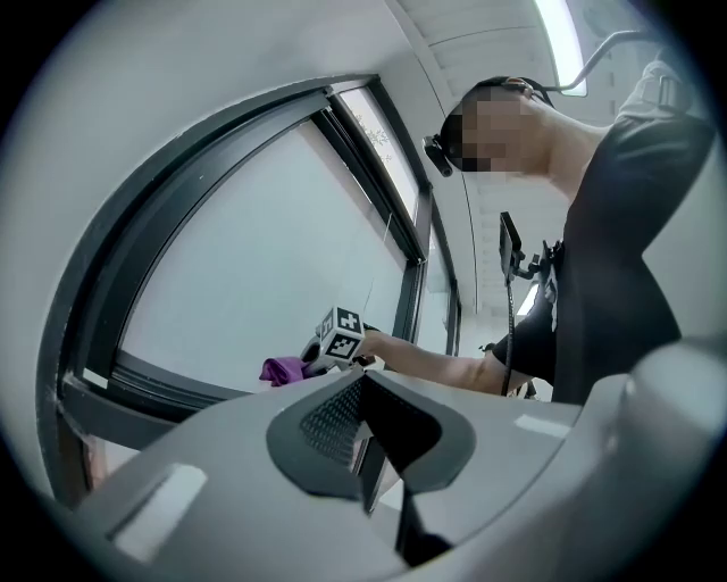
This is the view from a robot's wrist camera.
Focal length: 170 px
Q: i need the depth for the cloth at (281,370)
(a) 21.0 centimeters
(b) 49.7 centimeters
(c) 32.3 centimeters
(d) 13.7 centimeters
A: (c) 32.3 centimeters
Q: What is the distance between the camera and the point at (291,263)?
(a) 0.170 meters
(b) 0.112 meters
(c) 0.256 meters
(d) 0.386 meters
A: (d) 0.386 meters
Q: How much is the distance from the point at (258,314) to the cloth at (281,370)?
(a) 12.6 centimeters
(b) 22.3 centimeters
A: (a) 12.6 centimeters
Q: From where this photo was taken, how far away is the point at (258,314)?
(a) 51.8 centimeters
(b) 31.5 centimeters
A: (b) 31.5 centimeters
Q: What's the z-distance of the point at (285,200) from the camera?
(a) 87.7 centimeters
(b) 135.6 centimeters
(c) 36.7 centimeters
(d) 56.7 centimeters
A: (c) 36.7 centimeters
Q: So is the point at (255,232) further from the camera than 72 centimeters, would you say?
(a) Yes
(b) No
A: (b) No
